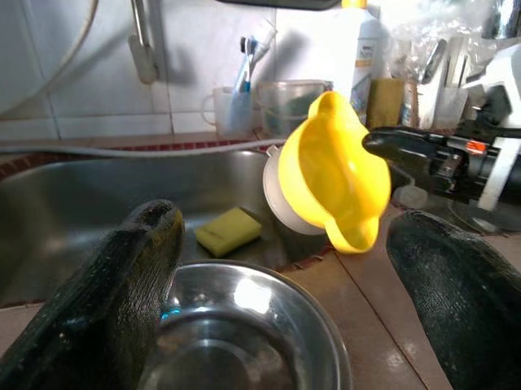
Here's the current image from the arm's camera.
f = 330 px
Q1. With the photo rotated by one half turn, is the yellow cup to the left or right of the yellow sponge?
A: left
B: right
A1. A

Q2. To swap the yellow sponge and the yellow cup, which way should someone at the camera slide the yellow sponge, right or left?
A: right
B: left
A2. A

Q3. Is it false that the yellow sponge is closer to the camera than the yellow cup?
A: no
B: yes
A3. B

